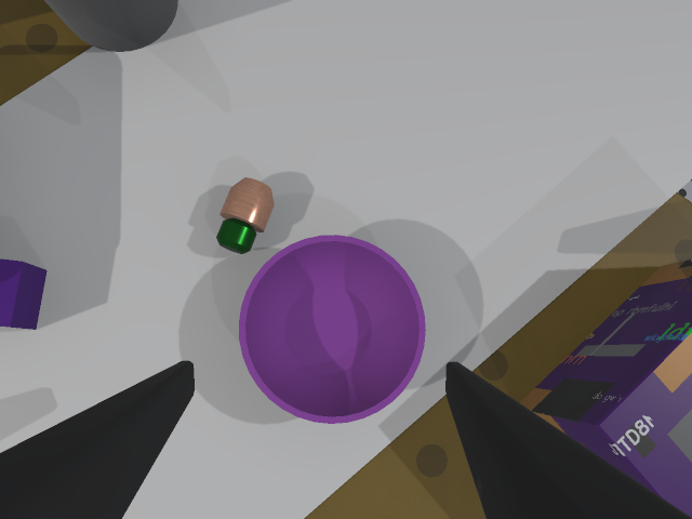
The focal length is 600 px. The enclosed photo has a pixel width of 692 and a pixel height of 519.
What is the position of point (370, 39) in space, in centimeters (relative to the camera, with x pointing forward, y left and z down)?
(32.9, -1.3, -12.0)

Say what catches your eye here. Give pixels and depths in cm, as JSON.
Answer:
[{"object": "bowl", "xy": [332, 329], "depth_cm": 29.8}, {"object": "plug", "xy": [244, 214], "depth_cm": 28.3}]

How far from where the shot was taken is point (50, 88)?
30.4 cm

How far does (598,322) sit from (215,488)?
0.214 meters

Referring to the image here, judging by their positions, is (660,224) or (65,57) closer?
(65,57)

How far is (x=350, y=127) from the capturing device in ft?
1.050

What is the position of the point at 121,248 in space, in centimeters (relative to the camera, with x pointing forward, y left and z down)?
(29.6, 11.1, -0.6)

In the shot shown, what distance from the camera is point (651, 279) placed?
0.324 m

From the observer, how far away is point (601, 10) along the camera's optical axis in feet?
1.145

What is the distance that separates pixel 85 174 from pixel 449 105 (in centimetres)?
19.3

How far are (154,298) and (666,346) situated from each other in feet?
0.756

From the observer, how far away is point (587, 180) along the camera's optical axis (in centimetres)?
33.1

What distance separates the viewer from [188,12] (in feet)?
1.046

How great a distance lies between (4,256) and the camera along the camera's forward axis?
28.9 centimetres

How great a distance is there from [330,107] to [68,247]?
0.150 meters

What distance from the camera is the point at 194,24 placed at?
1.044ft
